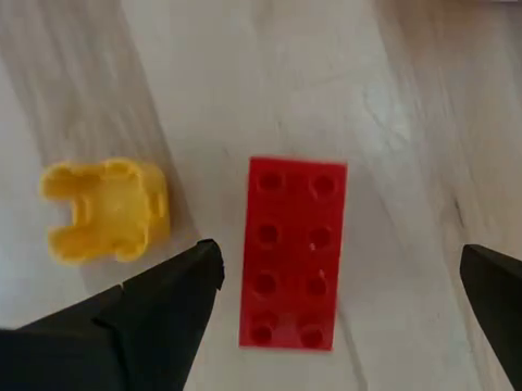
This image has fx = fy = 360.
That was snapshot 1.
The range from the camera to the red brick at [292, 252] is 111 millimetres.
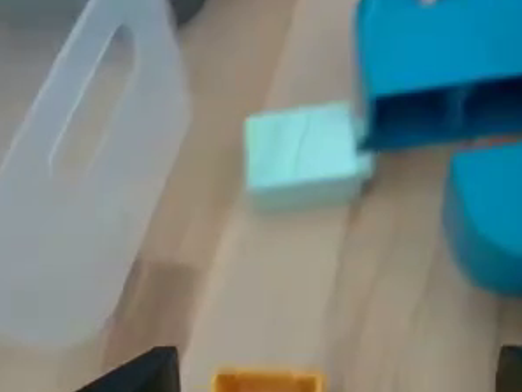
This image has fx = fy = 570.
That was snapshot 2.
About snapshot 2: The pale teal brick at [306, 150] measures 40 millimetres across.
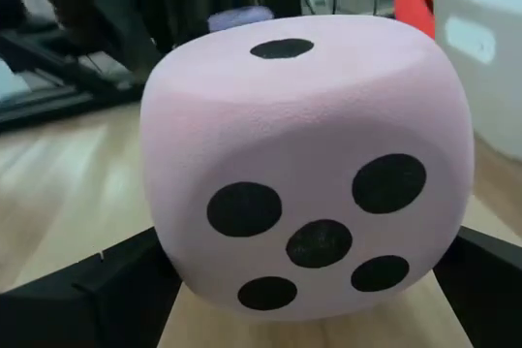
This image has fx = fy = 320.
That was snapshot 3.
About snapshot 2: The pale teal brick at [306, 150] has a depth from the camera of 200 millimetres.
